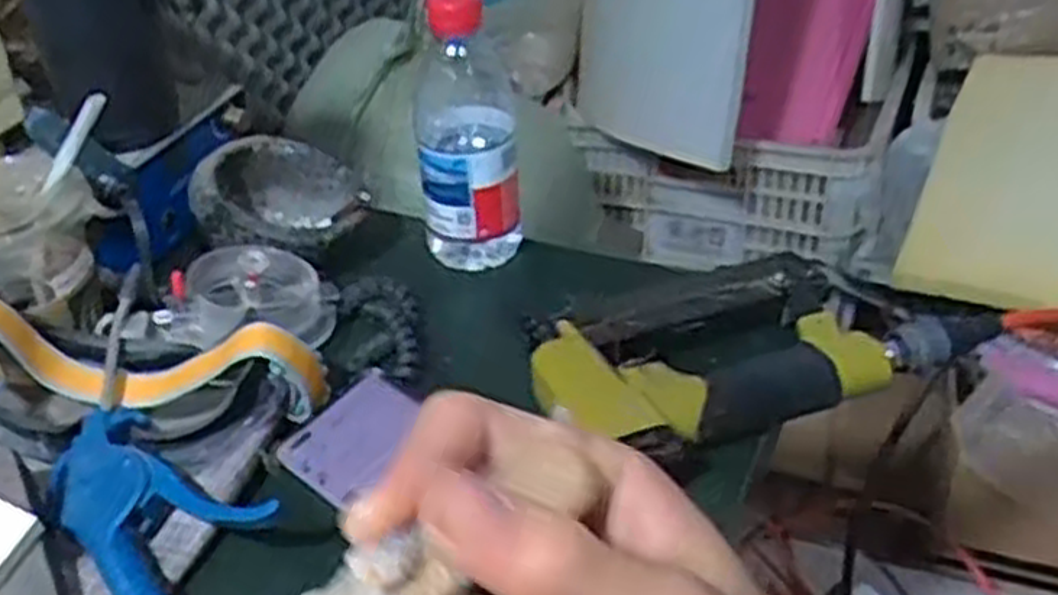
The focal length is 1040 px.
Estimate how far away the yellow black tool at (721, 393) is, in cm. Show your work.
Edge pixels: (531, 386), (892, 373)
Actual span parallel to the image plane ≈ 18.9 cm
Apparent span = √((892 − 531)² + (386 − 373)²) = 361 px
Distance = focal length × actual span ÷ apparent span = 1040 × 18.9 ÷ 361 = 54.4 cm
